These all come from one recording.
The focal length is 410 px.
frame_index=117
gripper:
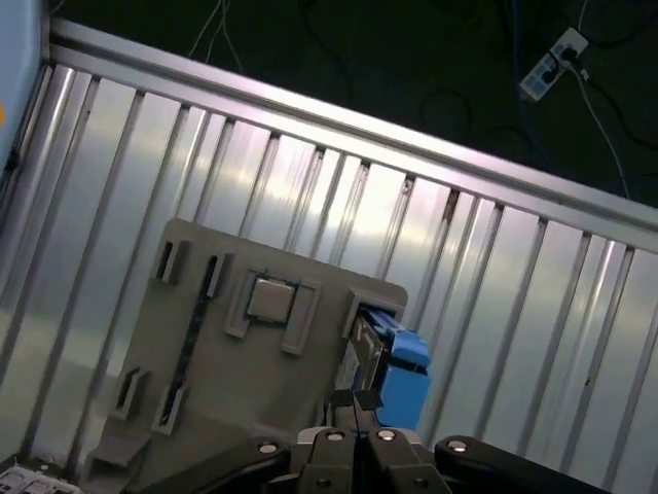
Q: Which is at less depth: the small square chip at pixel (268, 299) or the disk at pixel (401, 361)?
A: The disk.
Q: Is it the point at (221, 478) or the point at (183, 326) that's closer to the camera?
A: The point at (221, 478).
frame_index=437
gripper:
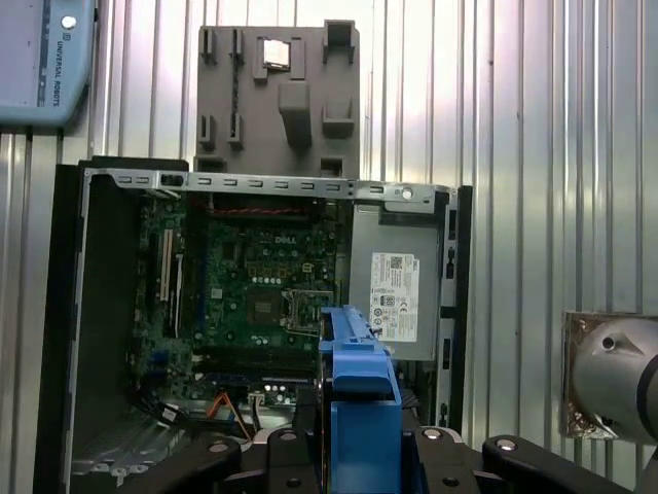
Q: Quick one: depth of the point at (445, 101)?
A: Around 21.1 in.
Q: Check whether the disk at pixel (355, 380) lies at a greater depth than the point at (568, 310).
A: No.
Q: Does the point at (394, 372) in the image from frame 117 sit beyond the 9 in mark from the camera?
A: No.
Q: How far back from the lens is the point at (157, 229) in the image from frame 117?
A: Around 13.5 in.
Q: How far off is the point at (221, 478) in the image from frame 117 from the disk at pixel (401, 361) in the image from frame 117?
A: Around 4.3 in.
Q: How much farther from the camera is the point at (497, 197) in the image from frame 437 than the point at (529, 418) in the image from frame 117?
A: 7.3 in.
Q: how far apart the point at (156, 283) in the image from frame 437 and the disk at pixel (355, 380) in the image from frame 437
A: Around 16.8 in.
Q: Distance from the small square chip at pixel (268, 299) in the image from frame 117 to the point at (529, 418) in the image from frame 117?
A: Around 9.6 in.
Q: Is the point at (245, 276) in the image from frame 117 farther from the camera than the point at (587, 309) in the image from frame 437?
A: No.
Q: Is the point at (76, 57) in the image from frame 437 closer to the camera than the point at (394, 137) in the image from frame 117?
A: No.
